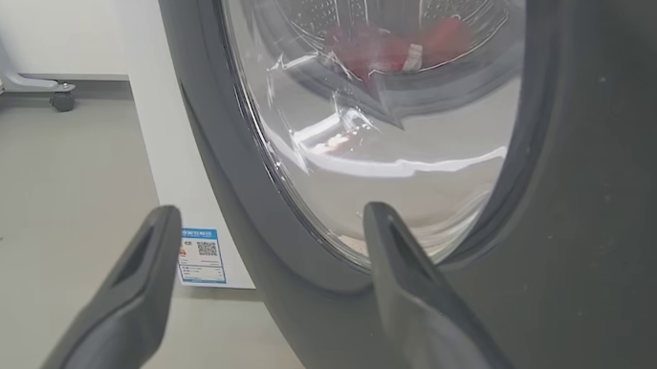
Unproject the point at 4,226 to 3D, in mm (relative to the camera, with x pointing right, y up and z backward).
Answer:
(-533, -73, -724)

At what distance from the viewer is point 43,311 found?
0.61 m

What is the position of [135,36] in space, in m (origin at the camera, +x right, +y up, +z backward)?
(-0.181, 0.138, -0.415)

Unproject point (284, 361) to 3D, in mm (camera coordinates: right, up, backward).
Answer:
(-54, -207, -578)

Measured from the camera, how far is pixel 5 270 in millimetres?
654

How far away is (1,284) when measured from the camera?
0.64m

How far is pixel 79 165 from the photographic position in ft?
2.79

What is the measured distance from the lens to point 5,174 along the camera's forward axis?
2.710ft

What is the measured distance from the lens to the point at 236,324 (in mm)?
614

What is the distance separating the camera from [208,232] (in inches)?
22.62

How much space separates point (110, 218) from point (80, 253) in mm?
80

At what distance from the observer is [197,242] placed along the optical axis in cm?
57.9

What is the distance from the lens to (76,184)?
0.81 m
